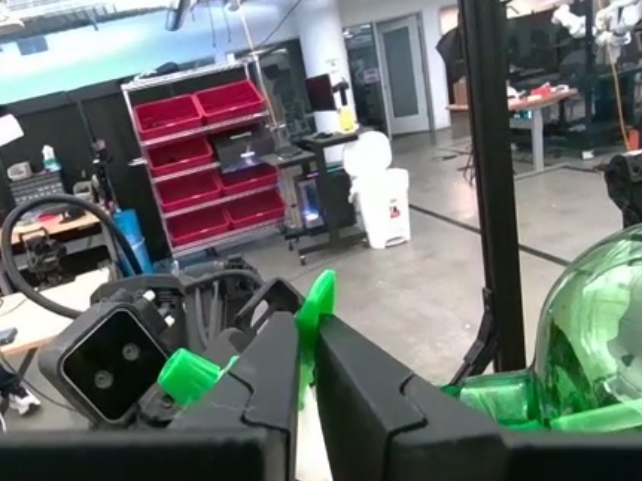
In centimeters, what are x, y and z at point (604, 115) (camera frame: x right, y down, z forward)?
(303.7, -135.1, 563.6)

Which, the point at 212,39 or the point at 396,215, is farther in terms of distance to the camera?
the point at 212,39

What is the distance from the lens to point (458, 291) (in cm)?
327.5

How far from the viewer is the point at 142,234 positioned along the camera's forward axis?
14.910ft

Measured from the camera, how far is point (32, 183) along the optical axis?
4.310 m

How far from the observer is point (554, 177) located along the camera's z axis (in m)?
5.306

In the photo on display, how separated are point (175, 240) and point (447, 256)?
2.433 meters

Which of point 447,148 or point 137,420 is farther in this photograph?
point 447,148

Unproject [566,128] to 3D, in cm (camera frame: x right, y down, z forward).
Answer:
(275.1, -125.9, 583.7)

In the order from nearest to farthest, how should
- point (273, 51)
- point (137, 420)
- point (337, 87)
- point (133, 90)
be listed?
point (137, 420) < point (337, 87) < point (133, 90) < point (273, 51)

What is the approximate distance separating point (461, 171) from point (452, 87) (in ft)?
3.676

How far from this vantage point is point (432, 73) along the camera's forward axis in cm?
605.2

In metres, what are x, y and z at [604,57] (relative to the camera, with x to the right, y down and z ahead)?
(2.955, -1.929, 5.503)

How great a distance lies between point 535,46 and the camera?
574.6 centimetres

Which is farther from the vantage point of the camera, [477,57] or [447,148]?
[447,148]

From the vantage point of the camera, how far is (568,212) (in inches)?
168.69

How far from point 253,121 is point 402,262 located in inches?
77.51

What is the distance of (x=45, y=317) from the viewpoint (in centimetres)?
188.5

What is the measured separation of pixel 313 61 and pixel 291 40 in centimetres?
32.5

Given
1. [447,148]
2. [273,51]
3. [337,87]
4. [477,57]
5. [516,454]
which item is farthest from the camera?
[447,148]

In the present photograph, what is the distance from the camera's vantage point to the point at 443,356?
258.9cm

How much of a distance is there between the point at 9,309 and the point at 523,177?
505.7cm

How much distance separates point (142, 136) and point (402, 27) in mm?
3415
